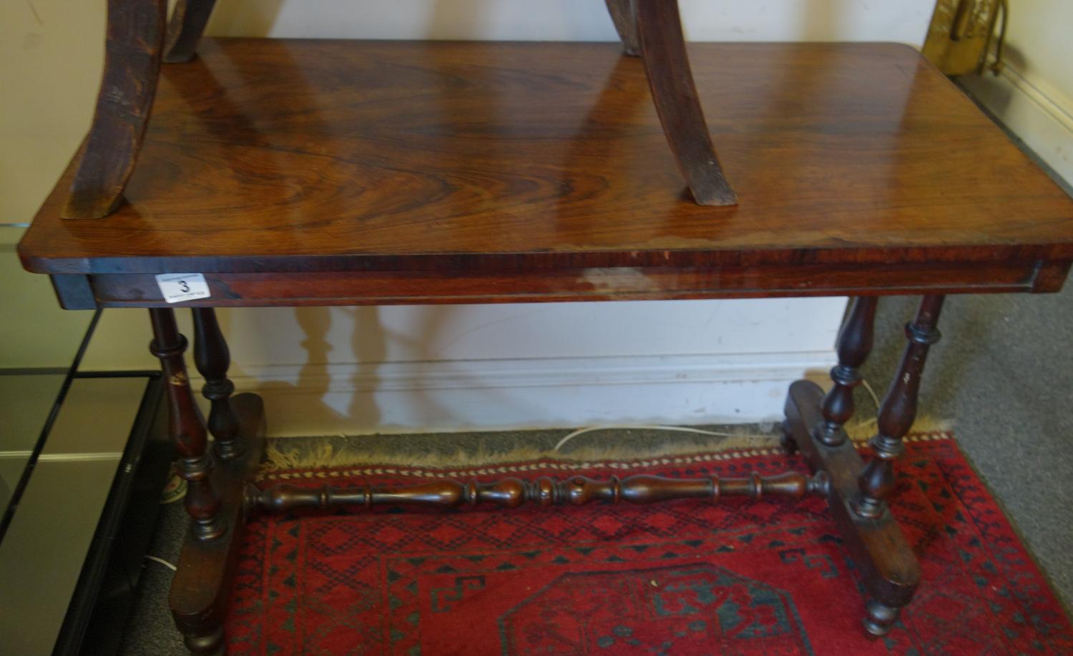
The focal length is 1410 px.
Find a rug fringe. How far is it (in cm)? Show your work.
Location: (512, 456)
Edges: (265, 462), (952, 424)
Apparent span = sqrt((952 - 265)^2 + (462 - 424)^2) = 688 px
Real span ≈ 96.7 cm
Distance = focal length * real span / apparent span = 1410 * 96.7 / 688 = 198.2 cm
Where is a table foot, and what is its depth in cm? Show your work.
Location: (858, 531)
Edges: (795, 383), (896, 619)
Apparent span = sqrt((896 - 795)^2 + (619 - 383)^2) = 257 px
Real span ≈ 32.4 cm
Distance = focal length * real span / apparent span = 1410 * 32.4 / 257 = 177.8 cm
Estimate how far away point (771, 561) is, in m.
1.845
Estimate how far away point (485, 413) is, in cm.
202.2
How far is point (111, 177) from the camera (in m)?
1.374
